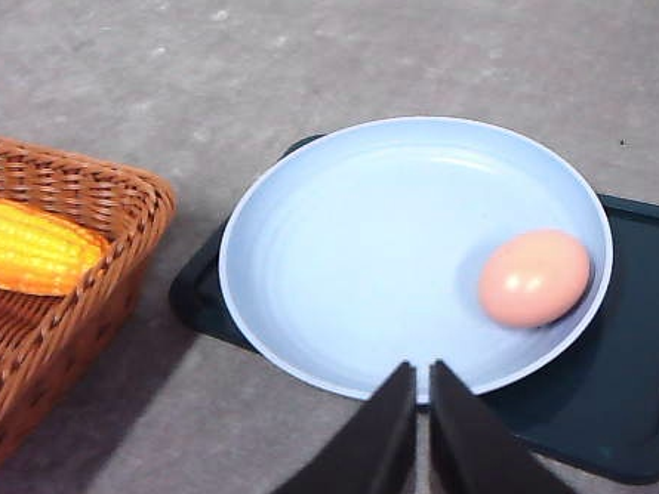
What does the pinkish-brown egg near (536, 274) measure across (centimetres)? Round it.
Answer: 5 centimetres.
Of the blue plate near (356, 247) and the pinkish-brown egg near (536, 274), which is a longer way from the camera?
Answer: The blue plate.
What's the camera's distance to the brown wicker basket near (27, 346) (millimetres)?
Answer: 269 millimetres.
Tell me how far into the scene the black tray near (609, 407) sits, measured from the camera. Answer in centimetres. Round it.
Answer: 30 centimetres.
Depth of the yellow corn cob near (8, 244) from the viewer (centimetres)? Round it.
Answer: 33 centimetres.
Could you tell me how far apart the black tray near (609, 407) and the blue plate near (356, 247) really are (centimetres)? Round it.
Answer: 15 centimetres.
